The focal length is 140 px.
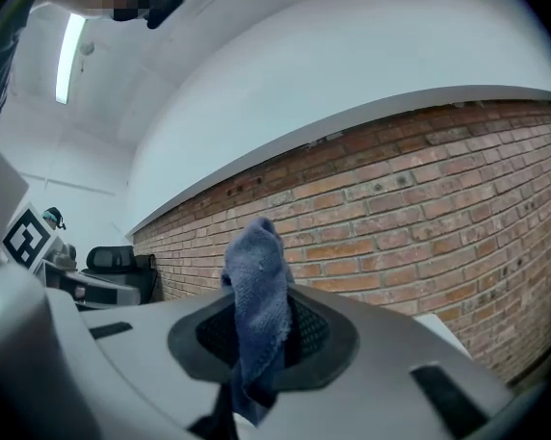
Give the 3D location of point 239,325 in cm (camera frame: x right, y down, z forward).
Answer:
(-2.1, 6.6, 7.8)

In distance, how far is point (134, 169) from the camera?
1547mm

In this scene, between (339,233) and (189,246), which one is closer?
(339,233)

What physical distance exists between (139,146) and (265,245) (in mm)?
2962

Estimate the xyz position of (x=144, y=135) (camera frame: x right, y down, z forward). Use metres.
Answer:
(-2.082, -1.329, 1.576)

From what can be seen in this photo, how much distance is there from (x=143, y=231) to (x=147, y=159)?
94.6 cm

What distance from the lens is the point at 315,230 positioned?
51.9 centimetres

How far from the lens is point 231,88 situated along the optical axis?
1.960 feet

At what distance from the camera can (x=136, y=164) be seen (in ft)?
5.04

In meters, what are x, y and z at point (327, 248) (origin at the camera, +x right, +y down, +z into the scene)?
(0.180, 0.102, 0.494)

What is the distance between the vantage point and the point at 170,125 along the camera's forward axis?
96.0cm

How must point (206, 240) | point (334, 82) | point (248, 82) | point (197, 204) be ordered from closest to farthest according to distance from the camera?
point (334, 82) < point (248, 82) < point (206, 240) < point (197, 204)

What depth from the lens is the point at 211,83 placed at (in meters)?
0.71

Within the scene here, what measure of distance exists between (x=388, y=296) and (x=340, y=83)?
0.72 m

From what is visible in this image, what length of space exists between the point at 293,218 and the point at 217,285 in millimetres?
554

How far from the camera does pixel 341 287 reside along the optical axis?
0.46 meters

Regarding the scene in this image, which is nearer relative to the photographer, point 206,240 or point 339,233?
point 339,233

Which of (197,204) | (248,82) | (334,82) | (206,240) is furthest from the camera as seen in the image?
(197,204)

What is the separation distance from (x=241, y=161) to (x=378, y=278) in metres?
0.66

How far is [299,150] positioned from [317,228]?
1.092 ft

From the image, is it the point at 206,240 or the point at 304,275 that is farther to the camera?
the point at 206,240

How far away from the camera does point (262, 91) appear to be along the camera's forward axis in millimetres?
499

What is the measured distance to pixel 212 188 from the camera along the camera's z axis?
0.82 meters
